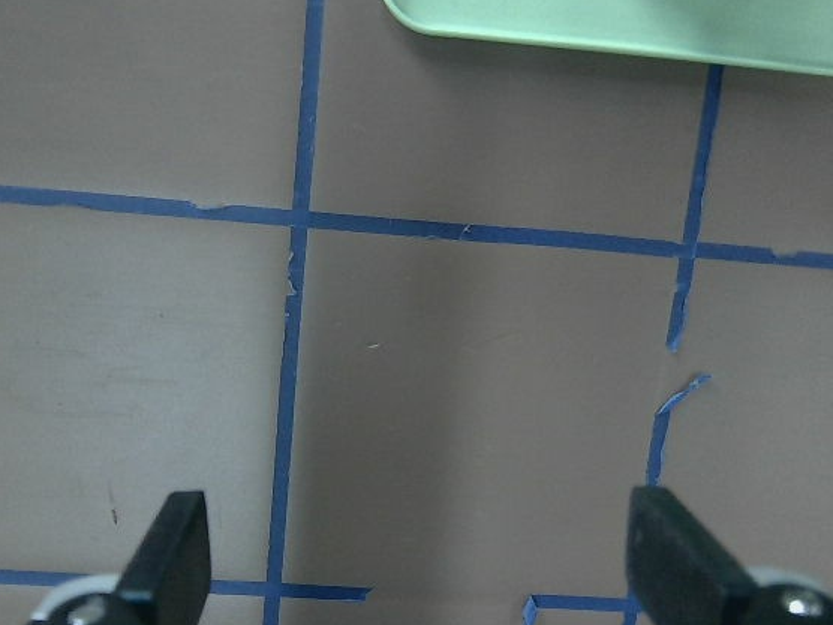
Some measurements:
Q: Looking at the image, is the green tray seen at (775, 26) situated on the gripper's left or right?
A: right
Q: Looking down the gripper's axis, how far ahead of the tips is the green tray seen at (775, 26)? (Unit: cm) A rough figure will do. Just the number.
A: 30
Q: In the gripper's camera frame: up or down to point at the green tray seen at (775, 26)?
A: up
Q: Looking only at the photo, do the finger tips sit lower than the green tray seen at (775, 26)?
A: yes
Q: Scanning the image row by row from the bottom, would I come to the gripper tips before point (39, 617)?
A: no
